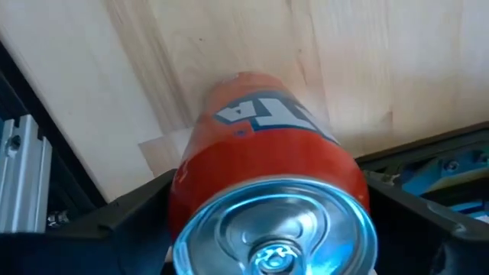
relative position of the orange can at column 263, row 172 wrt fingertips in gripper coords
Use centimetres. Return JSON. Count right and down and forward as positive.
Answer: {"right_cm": -0.5, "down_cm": -2.5, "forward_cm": -3.8}
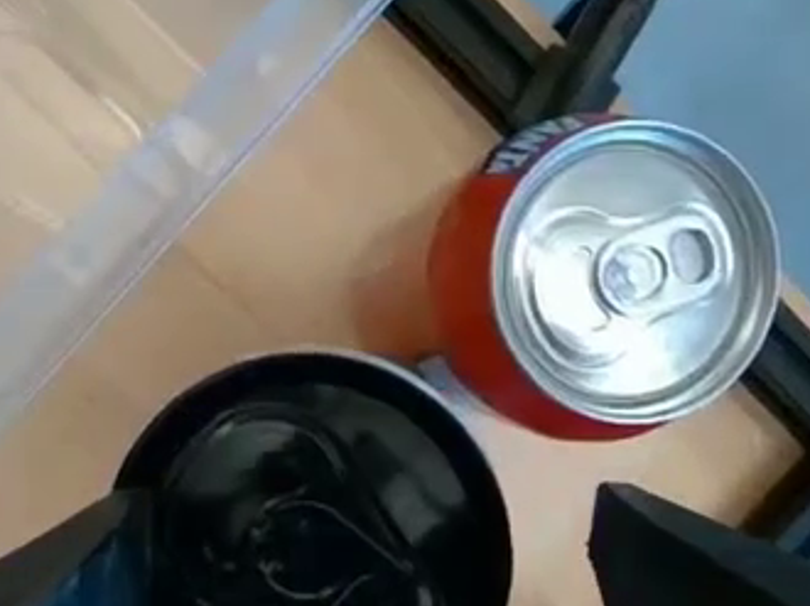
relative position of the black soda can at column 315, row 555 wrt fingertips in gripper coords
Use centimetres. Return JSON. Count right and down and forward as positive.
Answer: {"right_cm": -0.7, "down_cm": 0.3, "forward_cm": 0.0}
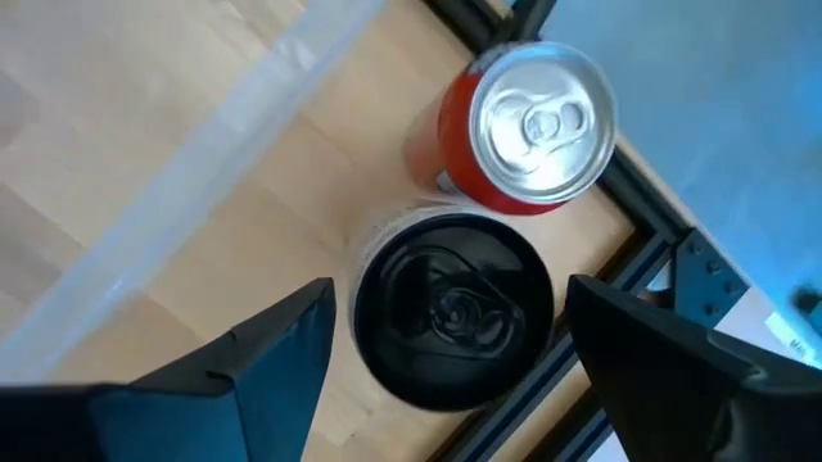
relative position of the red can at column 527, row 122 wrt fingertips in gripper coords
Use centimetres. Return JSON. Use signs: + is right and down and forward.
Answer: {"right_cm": 2.9, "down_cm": -4.0, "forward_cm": 4.9}
